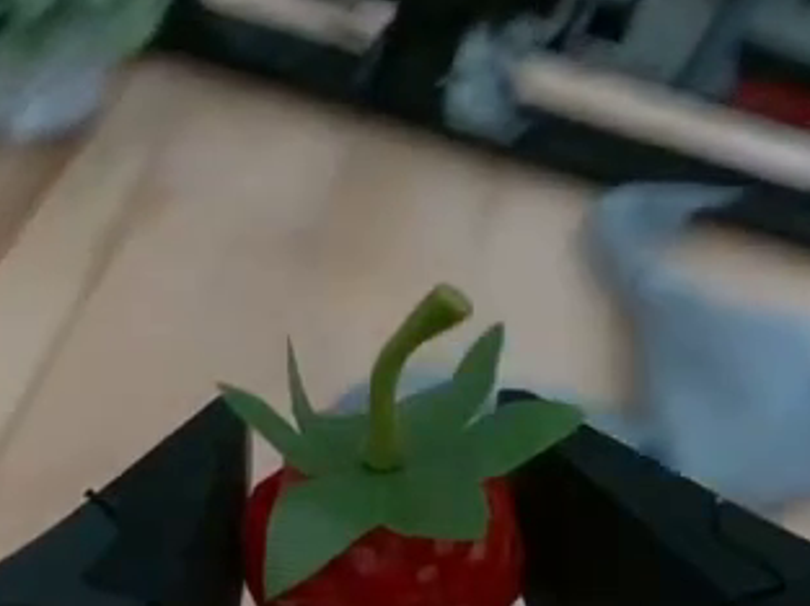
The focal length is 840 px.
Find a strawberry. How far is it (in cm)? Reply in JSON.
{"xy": [381, 542], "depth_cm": 8.1}
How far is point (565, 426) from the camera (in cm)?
9.0
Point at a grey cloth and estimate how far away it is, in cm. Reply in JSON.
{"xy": [756, 413], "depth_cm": 37.6}
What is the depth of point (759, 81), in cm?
238.5
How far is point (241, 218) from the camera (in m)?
0.460
